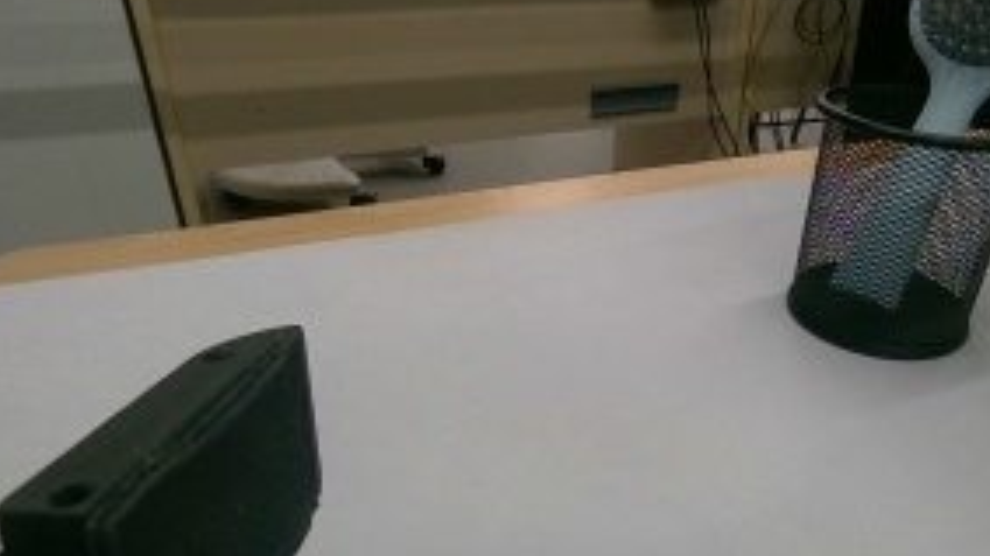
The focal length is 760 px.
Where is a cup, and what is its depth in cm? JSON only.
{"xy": [900, 239], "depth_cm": 30.8}
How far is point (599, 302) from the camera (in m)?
0.363
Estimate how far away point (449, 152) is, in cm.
230.2
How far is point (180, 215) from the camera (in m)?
1.314
